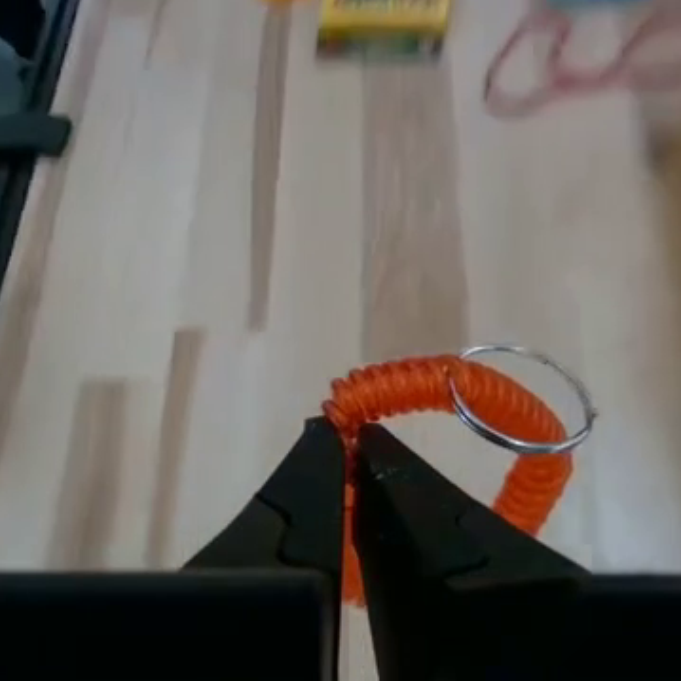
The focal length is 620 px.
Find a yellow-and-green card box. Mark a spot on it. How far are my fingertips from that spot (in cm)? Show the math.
Where the fingertips would meet: at (348, 446), depth ≈ 10.9 cm
Yellow-and-green card box: at (370, 27), depth ≈ 34.2 cm
Ahead = object depth − fingertip depth = 34.2 − 10.9 = 23.3 cm
Right of the fingertips ≈ 3.5 cm
Down from the fingertips ≈ -19.5 cm
Distance = √(ahead² + right² + down²) = √(23.3² + 3.5² + (-19.5)²) = 30.6 cm
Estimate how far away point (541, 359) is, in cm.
25.5
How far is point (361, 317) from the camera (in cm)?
27.9
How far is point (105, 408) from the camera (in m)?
0.281
